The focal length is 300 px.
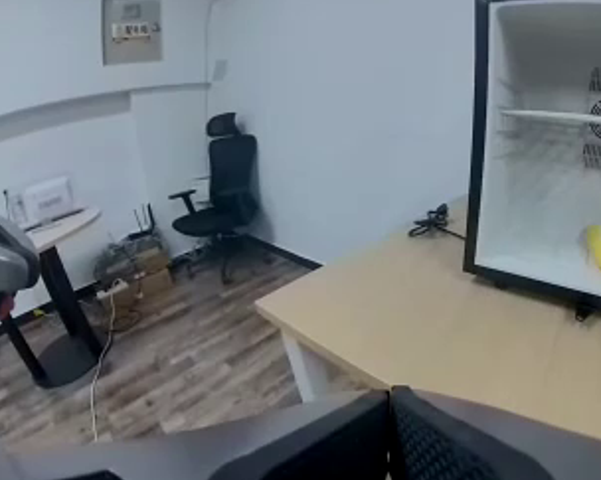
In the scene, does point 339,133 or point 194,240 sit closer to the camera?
point 339,133

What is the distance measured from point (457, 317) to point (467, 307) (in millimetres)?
33

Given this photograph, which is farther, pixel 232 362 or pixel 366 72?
pixel 232 362

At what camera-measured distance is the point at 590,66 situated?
32.4cm

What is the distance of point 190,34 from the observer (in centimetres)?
226.5

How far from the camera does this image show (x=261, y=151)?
226.7cm

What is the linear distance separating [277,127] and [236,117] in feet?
1.944

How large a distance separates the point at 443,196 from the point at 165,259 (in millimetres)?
2097

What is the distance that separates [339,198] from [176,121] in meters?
1.605

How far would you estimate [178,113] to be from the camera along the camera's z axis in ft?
7.966

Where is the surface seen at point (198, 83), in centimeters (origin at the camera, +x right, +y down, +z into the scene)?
(-91.3, -129.8, 244.9)

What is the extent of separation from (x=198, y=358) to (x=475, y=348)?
59.89 inches

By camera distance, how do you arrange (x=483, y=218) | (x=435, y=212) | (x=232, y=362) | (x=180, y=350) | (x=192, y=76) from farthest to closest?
(x=192, y=76), (x=180, y=350), (x=232, y=362), (x=435, y=212), (x=483, y=218)

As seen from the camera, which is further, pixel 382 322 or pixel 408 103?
pixel 408 103

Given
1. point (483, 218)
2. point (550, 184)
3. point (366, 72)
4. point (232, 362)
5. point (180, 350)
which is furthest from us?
point (180, 350)

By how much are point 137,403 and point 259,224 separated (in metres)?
1.628

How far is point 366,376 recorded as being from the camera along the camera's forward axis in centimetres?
34.6

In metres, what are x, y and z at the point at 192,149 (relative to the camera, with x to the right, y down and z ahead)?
(-0.936, -0.759, 2.565)

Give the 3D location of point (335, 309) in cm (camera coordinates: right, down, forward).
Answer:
(5.4, 11.4, 48.6)

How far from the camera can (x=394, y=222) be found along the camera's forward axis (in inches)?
58.40

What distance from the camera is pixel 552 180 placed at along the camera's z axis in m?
0.450

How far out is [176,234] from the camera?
262.1 cm

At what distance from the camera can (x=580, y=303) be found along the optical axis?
0.318 meters
